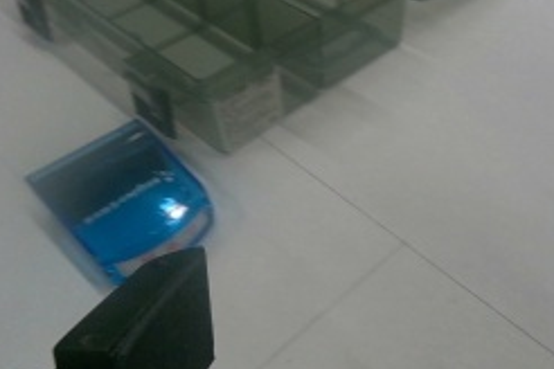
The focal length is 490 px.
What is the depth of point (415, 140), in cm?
23.1
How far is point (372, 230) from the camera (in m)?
0.20
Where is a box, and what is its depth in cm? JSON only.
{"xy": [212, 52], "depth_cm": 26.8}
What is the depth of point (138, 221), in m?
0.18
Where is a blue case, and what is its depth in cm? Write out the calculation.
Location: (127, 205)
Endpoints: (68, 233), (187, 169)
Span in pixels = sqrt((187 - 68)^2 + (233 - 169)^2) = 135 px
Actual span ≈ 4.9 cm
Distance = focal length * actual span / span in pixels = 490 * 4.9 / 135 = 17.8 cm
